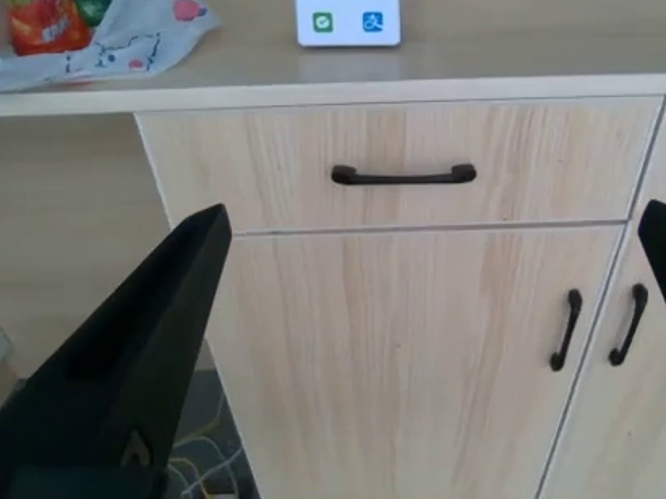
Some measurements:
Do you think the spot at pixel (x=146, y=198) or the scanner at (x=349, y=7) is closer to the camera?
The scanner at (x=349, y=7)

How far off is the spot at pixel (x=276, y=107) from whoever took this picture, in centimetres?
46 centimetres

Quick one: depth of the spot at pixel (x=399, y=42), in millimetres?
495 millimetres

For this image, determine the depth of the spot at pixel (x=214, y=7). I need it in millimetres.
637 millimetres

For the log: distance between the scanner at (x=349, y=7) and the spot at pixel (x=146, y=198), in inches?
29 inches

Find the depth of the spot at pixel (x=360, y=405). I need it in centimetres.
73 centimetres

